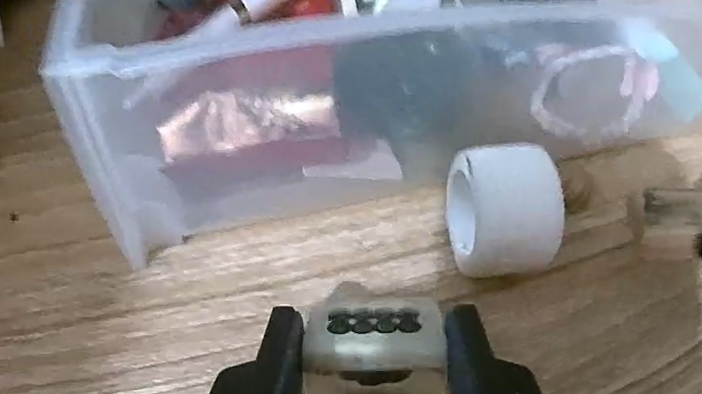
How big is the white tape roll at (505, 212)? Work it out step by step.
Actual size ≈ 3.7 cm
Opposite edges: (497, 145), (512, 275)
Size in pixels = √((512 - 497)² + (275 - 145)²) = 131 px
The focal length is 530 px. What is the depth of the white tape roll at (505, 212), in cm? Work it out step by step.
Depth = focal length × actual size / size in pixels = 530 × 3.7 / 131 = 15.0 cm
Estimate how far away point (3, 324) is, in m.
0.130
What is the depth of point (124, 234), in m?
0.136
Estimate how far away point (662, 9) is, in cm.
14.2
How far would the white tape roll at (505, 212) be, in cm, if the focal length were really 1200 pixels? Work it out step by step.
Depth = focal length × actual size / size in pixels = 1200 × 3.7 / 131 = 33.9 cm
